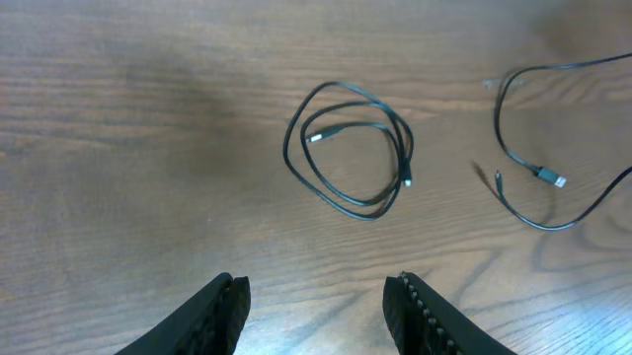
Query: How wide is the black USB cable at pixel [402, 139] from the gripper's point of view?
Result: 14.5 centimetres
